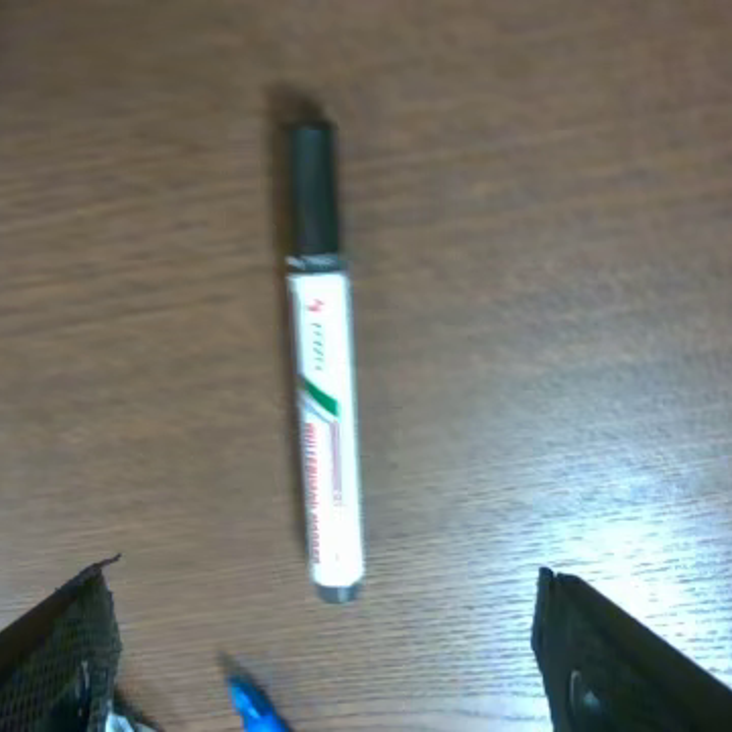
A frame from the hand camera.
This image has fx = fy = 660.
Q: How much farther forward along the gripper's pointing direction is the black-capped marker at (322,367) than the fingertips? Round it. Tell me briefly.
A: The black-capped marker at (322,367): 0.09m.
